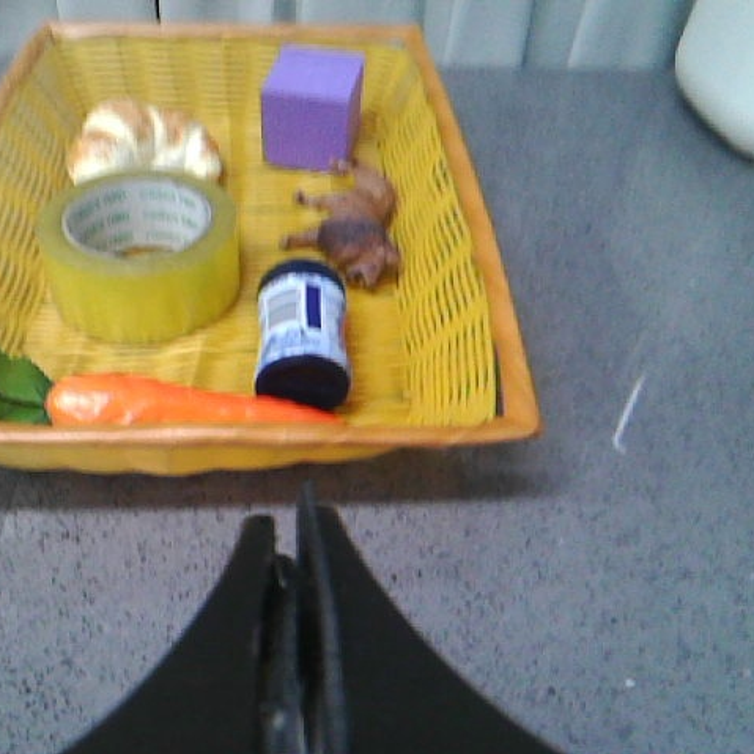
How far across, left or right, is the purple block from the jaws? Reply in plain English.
The side-to-side move that centers the gripper on the purple block is 1.6 cm to the right.
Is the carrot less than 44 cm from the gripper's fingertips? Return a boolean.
True
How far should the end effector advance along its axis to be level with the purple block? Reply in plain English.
The along-axis distance from the fingertips to the purple block works out to 44.2 cm.
